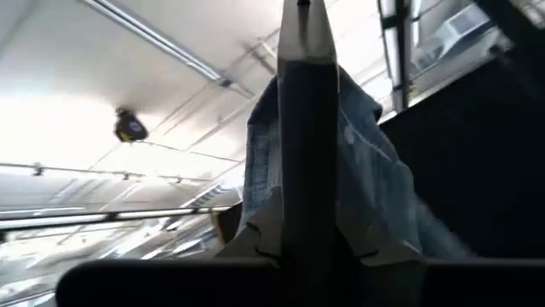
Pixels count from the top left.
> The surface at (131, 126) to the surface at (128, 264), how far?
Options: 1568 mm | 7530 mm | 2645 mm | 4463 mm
2645 mm
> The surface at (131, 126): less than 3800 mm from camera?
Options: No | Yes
Yes
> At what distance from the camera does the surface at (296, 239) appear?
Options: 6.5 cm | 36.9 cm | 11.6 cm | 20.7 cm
6.5 cm
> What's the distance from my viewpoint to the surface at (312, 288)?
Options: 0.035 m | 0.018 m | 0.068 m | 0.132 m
0.068 m
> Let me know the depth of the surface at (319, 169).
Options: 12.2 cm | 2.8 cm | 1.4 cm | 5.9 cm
5.9 cm
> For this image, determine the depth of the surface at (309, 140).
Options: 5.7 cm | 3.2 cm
5.7 cm
